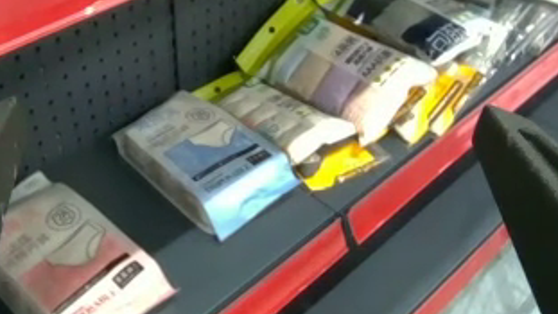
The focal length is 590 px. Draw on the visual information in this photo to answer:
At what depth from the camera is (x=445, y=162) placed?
804mm

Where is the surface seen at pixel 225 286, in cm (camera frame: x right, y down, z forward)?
(-5.9, 13.4, 60.9)

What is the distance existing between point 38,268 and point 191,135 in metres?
0.238

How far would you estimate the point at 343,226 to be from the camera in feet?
2.271

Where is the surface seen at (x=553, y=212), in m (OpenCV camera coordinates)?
(0.047, 0.010, 0.111)

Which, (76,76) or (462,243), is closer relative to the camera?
(76,76)

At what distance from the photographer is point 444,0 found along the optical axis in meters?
0.840

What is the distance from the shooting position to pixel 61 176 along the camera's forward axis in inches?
28.18

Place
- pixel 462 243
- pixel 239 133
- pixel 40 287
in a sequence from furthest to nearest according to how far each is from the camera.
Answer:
pixel 462 243 > pixel 239 133 > pixel 40 287

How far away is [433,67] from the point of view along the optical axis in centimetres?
76.6

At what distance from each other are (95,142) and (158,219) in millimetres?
182

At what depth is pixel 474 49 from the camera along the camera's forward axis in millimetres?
807

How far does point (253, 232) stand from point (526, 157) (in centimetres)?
55.0

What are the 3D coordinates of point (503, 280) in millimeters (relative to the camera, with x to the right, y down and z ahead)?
(446, 253, 1270)

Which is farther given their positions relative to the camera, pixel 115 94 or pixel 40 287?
pixel 115 94

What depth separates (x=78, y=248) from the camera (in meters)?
0.581

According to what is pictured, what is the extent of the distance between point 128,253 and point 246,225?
0.478ft

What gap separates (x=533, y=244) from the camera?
0.118m

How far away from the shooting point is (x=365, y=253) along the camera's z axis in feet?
3.665

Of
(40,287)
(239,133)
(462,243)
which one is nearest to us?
(40,287)

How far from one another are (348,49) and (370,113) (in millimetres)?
106

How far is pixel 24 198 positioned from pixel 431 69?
514mm

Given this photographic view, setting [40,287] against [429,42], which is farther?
[429,42]
